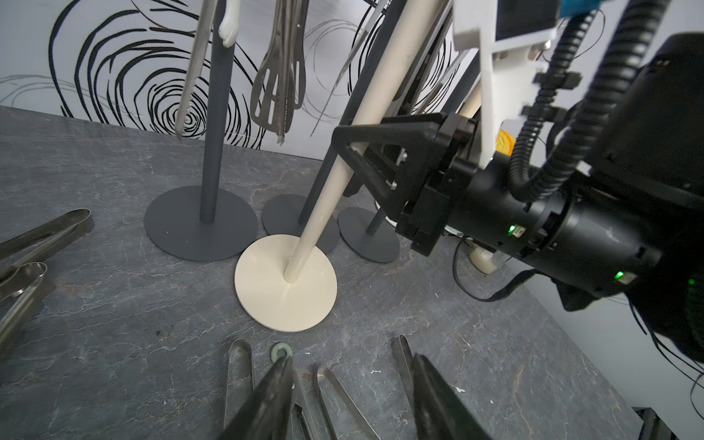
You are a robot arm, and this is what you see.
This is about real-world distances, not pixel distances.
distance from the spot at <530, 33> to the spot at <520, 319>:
572 mm
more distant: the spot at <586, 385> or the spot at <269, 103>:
the spot at <586, 385>
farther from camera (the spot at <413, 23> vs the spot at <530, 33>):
the spot at <413, 23>
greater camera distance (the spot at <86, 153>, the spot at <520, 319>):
the spot at <520, 319>
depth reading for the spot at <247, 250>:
340 mm
